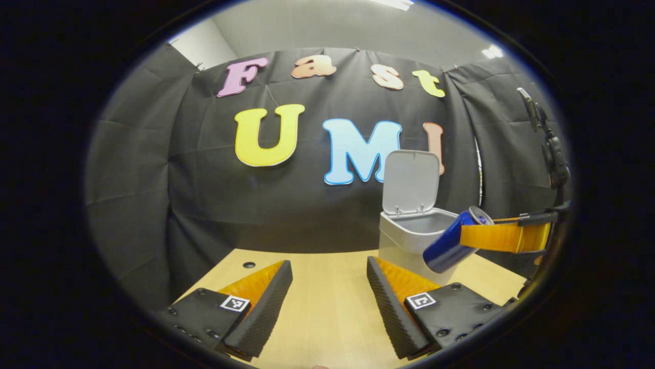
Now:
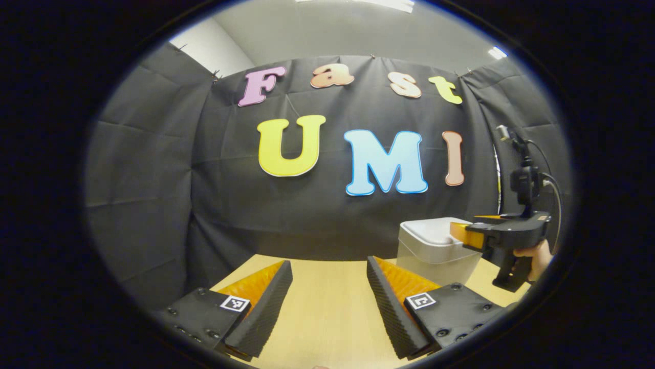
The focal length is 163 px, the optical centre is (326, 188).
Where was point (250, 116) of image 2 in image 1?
[229, 106]
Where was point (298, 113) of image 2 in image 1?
[276, 102]
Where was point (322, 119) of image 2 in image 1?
[301, 108]
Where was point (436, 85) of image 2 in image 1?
[419, 78]
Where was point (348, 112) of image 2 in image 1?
[328, 102]
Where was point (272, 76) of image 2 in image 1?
[254, 67]
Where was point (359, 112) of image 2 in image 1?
[339, 102]
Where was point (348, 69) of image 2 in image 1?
[330, 60]
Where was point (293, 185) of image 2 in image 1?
[271, 176]
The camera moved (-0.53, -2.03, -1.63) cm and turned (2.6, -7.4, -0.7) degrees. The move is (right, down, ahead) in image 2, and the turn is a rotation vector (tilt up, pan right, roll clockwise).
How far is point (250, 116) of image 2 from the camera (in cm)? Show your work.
Same point in image 1: (229, 106)
Lens distortion: too large to triangulate
Estimated depth ~ 75.8 cm
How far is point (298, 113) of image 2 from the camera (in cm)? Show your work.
Same point in image 1: (276, 102)
Lens distortion: too large to triangulate
Estimated depth ~ 76.0 cm
